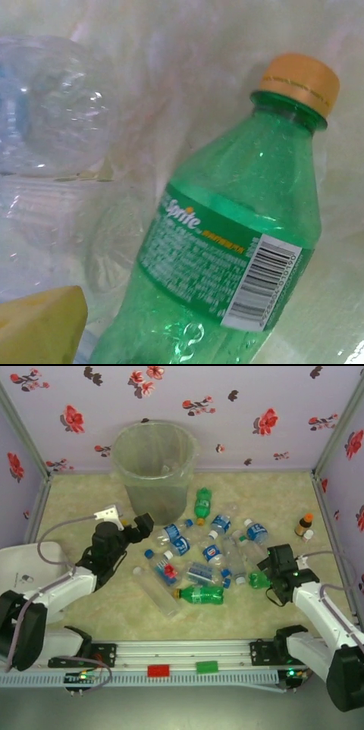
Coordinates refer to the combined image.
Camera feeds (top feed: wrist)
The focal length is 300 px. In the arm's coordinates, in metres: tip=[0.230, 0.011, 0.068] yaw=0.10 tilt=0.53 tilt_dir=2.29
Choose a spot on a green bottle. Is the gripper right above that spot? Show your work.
Green bottle: pixel (229, 243)
Where the gripper would land: (229, 298)
Error right in the picture ≈ 0.002 m
Error up in the picture ≈ 0.019 m
Picture right, in the arm's axes = (cos(yaw), sin(yaw)) = (cos(0.10), sin(0.10)) = (0.995, 0.100)
Picture up, in the arm's axes = (-sin(yaw), cos(yaw)) = (-0.100, 0.995)
Move = error right × picture right + error up × picture up = 0.002 × (0.995, 0.100) + 0.019 × (-0.100, 0.995) = (0.000, 0.019) m
Goal = tip + move = (0.230, 0.011) + (0.000, 0.019) = (0.230, 0.030) m
Distance to move = √(0.000² + 0.019²) = 0.019 m
Lined up (within 0.02 m)? 0.019 < 0.02, so yes
